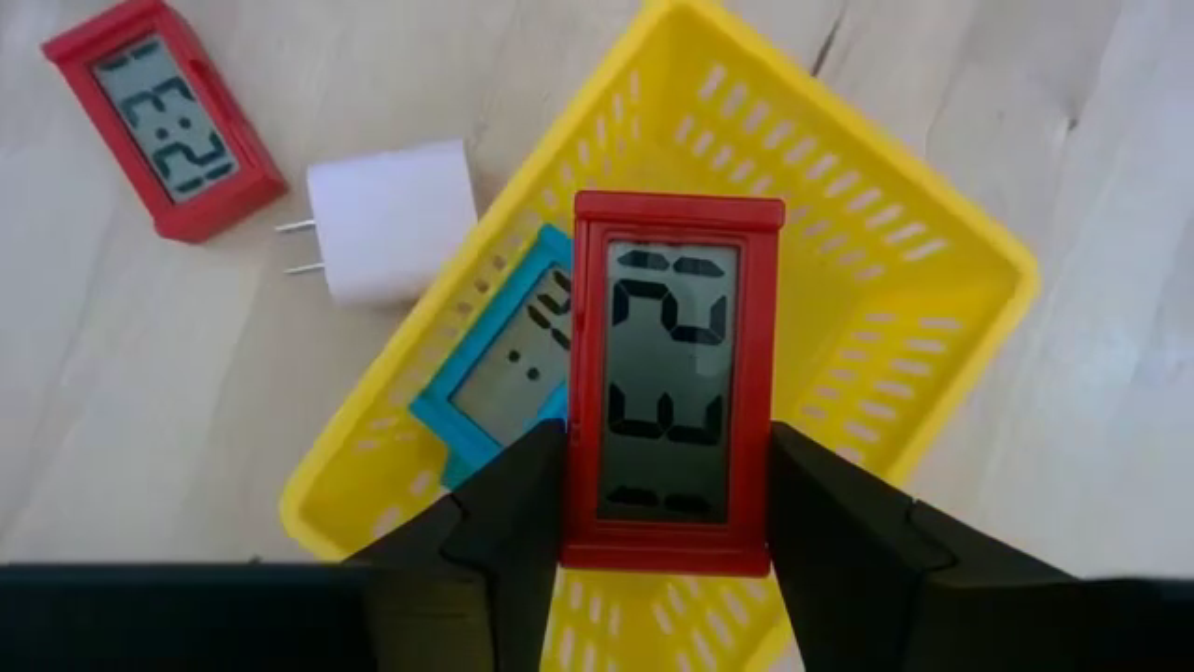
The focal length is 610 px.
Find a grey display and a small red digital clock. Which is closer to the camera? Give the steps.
Grey display: pixel (138, 75), depth ≈ 17.1 cm
Small red digital clock: pixel (678, 252), depth ≈ 9.9 cm
Depths: 9.9 < 17.1
Closer: small red digital clock
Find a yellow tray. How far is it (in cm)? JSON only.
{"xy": [698, 118], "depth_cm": 16.7}
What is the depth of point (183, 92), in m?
0.172
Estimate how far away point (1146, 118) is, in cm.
20.6
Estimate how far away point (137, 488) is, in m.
0.183
